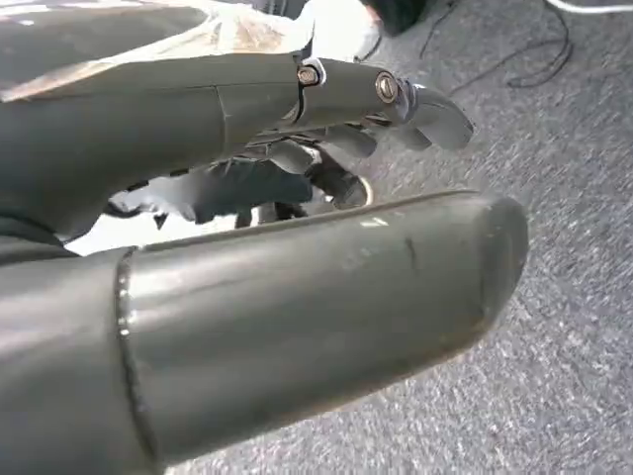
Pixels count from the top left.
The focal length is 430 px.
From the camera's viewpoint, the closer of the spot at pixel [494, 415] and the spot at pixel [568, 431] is the spot at pixel [568, 431].
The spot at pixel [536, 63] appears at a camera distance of 832 mm.
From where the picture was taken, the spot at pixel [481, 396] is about 604 mm away.
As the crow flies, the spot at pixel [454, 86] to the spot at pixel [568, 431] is 784 mm.
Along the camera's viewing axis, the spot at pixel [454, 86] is 992 mm out.
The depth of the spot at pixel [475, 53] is 989 mm.
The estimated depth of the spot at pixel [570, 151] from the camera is 685 mm.
